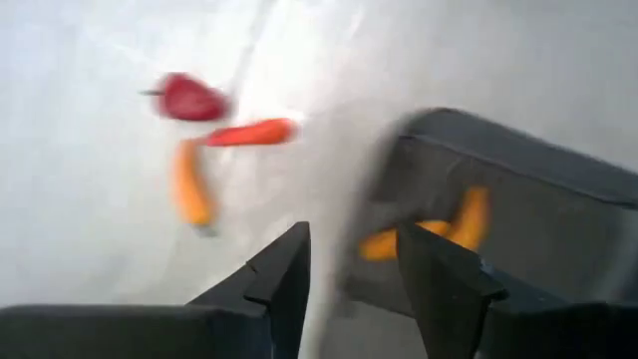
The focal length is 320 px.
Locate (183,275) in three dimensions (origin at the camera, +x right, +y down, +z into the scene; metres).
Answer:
(-0.097, 0.065, 0.226)

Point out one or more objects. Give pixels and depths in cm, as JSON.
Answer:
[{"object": "red stick", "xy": [244, 132], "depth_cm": 20.1}, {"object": "red berry", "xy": [189, 100], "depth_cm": 18.9}, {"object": "dark grey basket", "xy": [508, 189], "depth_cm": 21.6}, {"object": "orange stick", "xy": [189, 189], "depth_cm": 21.2}]

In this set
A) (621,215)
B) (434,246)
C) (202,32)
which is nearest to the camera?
(434,246)

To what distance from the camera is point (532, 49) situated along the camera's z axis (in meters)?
0.206

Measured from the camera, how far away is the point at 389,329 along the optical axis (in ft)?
0.744

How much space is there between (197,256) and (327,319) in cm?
10.2

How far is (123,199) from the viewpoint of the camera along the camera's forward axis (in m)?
0.216

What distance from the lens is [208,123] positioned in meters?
0.209

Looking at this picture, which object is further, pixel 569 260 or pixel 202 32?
pixel 569 260

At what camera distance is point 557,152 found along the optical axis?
217mm

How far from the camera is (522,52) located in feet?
0.678

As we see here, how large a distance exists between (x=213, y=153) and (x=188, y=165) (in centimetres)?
1.8

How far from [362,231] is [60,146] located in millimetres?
208

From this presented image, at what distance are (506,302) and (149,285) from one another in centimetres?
23.6

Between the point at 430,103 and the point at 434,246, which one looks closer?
the point at 434,246

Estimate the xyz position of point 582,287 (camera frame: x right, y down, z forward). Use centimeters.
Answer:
(18.3, 7.3, 22.4)

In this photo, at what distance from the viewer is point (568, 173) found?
21.8 centimetres

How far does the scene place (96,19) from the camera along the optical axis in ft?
0.648
